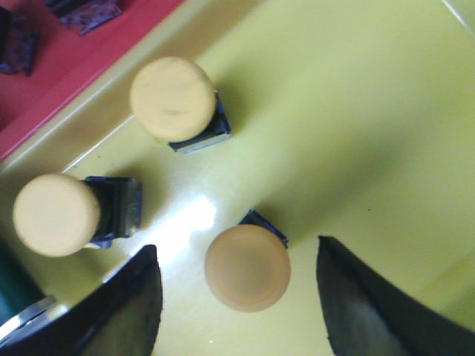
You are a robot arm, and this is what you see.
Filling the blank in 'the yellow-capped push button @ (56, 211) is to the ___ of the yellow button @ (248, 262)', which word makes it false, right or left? Right
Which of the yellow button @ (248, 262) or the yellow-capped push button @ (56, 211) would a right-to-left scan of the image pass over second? The yellow-capped push button
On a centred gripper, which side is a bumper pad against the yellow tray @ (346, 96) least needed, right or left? Left
